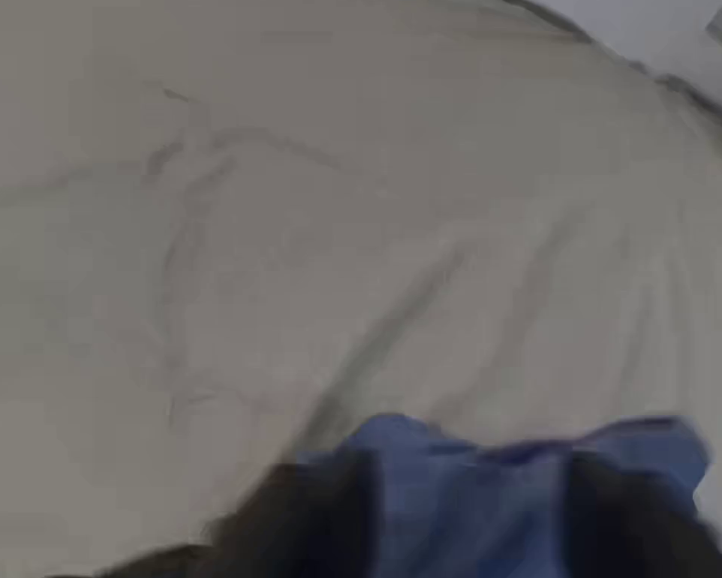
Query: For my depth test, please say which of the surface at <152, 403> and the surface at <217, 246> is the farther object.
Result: The surface at <217, 246>
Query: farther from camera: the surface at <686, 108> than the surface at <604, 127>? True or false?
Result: True
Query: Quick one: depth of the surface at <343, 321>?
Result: 25.2 cm
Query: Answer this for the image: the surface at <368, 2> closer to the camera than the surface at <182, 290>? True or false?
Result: False
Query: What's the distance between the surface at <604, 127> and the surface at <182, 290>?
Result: 55.5 cm
